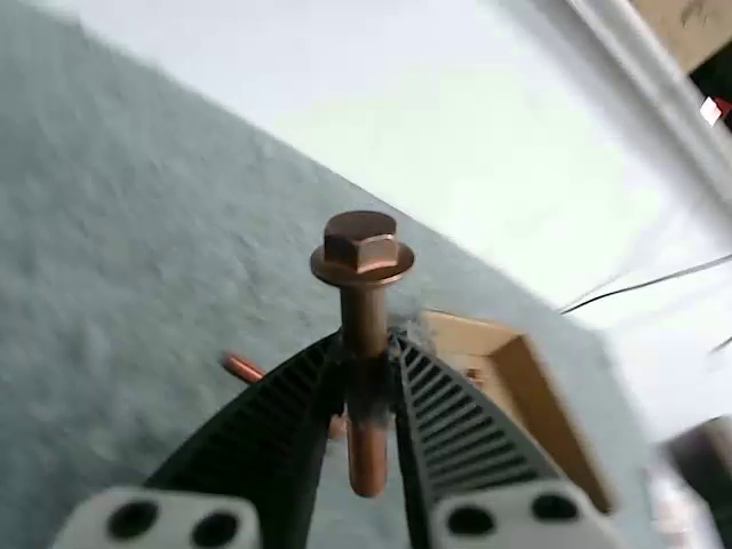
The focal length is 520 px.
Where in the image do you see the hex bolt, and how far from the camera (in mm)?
[363, 300], 109 mm

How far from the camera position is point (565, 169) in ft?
1.81

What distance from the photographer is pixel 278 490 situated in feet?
0.28

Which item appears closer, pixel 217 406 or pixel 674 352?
pixel 217 406

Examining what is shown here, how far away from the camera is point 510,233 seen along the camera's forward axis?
0.60 m

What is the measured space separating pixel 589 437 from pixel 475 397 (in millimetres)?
497

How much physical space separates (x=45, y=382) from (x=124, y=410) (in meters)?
0.03

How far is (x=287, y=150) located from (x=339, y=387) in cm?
38.6

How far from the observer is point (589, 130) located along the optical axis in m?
0.52

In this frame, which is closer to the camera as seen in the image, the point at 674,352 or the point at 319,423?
the point at 319,423

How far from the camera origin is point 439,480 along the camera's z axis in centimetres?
8.0

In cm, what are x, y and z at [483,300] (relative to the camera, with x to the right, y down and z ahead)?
(13.4, 2.9, 58.2)

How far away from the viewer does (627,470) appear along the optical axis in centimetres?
54.3

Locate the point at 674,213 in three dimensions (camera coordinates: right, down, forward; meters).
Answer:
(0.378, -0.075, 0.631)

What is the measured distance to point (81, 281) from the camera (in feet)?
0.81

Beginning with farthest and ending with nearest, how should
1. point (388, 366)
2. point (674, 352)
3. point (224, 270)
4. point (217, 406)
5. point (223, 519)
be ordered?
point (674, 352) → point (224, 270) → point (217, 406) → point (388, 366) → point (223, 519)

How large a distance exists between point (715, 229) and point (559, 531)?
2.438 feet

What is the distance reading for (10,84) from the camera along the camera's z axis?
12.08 inches
